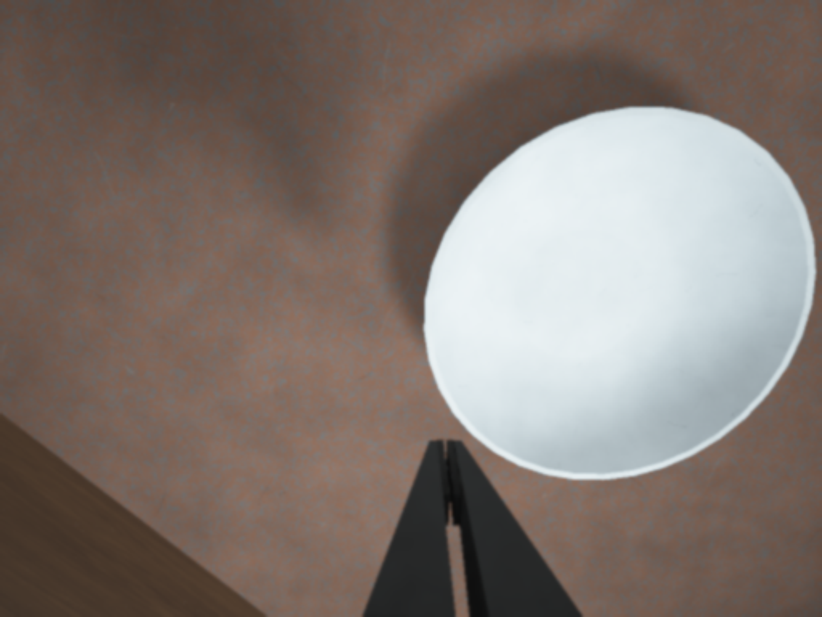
- EE-frame vertical error the bowl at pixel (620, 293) (millimetres): up by 33
- sideways and up-down end effector shift to the spot at pixel (207, 212) (millimetres): left by 126, up by 78
- end effector aim correction toward the spot at pixel (732, 16) (millimetres): right by 144, up by 171
